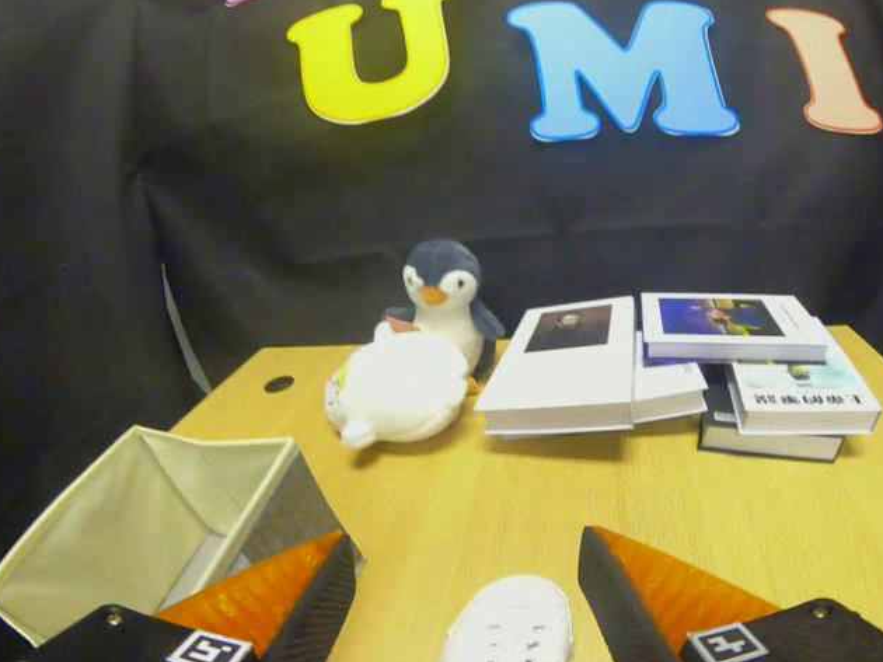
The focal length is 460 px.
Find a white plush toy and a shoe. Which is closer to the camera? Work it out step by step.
White plush toy: pixel (398, 389), depth ≈ 51.5 cm
Shoe: pixel (503, 659), depth ≈ 22.3 cm
Compare the depths: 22.3 < 51.5
Answer: shoe
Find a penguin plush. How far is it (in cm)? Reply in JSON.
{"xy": [442, 274], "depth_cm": 57.8}
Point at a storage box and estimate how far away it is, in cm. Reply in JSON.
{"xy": [180, 508], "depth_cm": 37.7}
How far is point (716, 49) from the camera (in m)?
0.49
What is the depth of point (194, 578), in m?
0.35
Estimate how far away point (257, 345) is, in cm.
99.1
